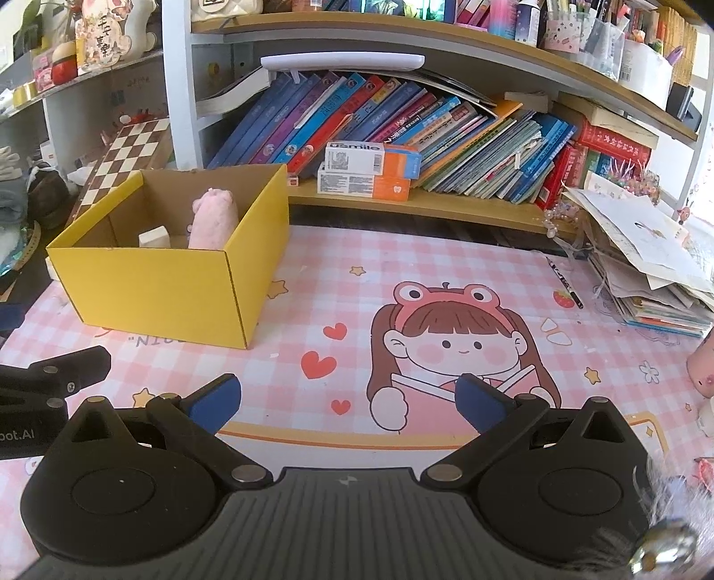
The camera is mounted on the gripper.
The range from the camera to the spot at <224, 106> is 43 centimetres.
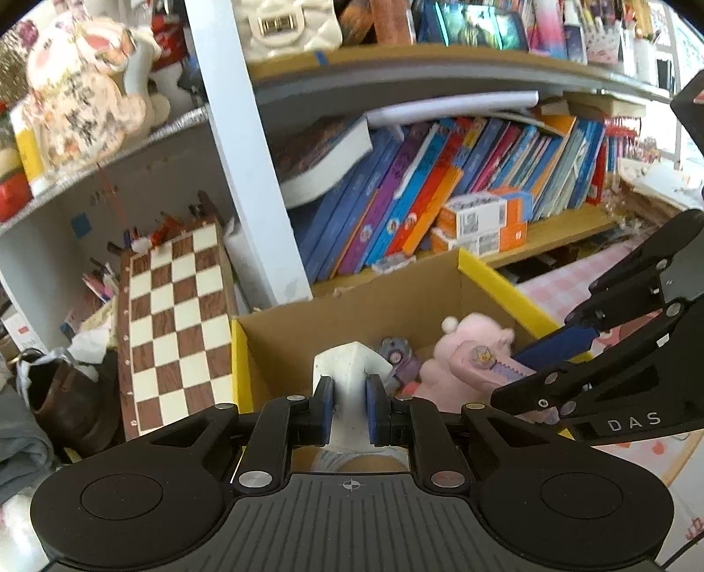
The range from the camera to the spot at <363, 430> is 15 centimetres.
